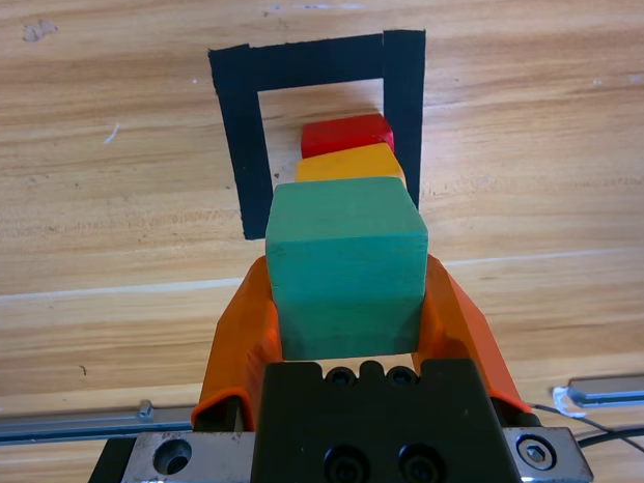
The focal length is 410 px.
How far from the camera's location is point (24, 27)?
18.7 cm

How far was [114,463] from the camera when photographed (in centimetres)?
7.2

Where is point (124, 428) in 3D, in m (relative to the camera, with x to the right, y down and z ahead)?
(-0.151, 0.144, 0.308)

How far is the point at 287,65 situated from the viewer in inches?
7.77

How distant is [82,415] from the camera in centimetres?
31.7

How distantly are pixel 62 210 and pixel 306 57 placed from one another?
0.163m

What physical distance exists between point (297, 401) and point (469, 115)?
18.6 centimetres

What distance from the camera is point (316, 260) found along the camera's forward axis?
3.98 inches

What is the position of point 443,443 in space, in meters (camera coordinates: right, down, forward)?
(0.019, 0.032, 0.064)

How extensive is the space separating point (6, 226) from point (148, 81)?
0.129 m

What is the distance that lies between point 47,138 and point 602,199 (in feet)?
1.013

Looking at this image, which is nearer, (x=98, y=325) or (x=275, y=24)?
(x=275, y=24)

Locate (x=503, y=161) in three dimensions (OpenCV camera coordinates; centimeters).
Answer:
(9.9, -4.4, 22.2)

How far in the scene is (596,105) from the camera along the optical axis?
209mm

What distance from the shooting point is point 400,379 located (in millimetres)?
79

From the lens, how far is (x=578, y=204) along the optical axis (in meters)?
0.236

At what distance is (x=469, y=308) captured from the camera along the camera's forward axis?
10.4 centimetres

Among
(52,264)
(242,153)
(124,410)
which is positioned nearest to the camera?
(242,153)

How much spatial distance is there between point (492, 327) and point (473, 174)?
0.116 meters

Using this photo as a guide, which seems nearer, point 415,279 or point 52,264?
point 415,279

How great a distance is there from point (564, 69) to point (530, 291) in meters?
0.136

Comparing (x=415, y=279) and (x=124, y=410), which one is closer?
(x=415, y=279)

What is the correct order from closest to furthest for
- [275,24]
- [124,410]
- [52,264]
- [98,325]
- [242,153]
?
[275,24]
[242,153]
[52,264]
[98,325]
[124,410]
